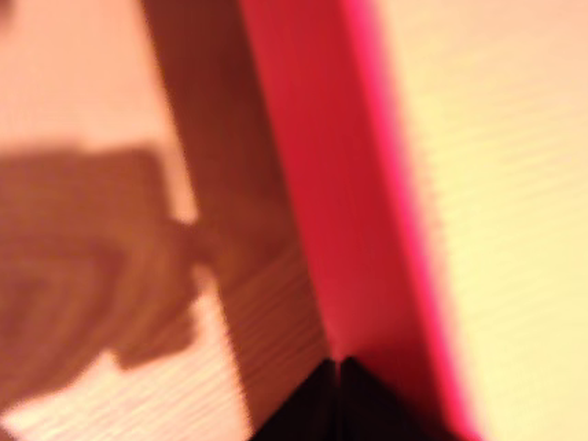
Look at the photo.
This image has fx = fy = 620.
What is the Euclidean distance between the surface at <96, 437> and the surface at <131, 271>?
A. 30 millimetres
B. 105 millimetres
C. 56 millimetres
C
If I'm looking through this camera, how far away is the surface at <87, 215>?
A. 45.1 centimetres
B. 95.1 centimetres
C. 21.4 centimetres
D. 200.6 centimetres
C
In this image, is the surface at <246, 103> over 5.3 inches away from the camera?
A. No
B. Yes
B
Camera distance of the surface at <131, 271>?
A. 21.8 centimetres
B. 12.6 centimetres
A
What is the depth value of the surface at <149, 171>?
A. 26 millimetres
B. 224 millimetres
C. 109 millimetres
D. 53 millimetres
B
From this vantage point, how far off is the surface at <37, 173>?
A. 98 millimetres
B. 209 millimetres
B
